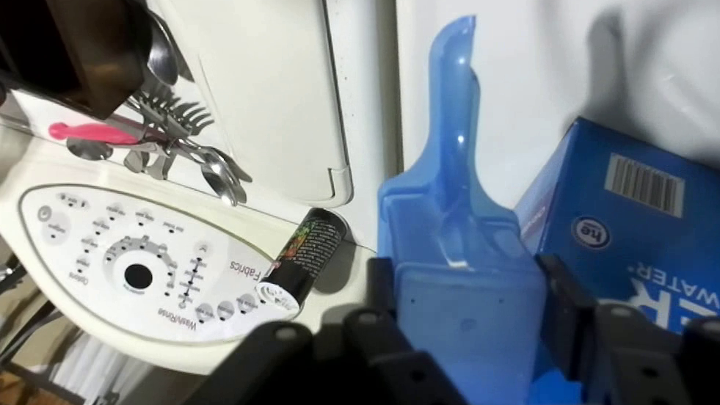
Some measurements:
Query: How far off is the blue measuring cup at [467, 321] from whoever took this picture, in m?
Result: Approximately 0.159 m.
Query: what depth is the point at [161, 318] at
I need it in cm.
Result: Close to 54.3 cm.
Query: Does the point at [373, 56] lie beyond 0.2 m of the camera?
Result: yep
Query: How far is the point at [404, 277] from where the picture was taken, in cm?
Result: Estimated at 15.8 cm.
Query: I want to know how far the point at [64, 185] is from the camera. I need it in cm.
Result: The camera is 60.5 cm from the point at [64, 185].
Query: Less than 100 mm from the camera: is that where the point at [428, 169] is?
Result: nope
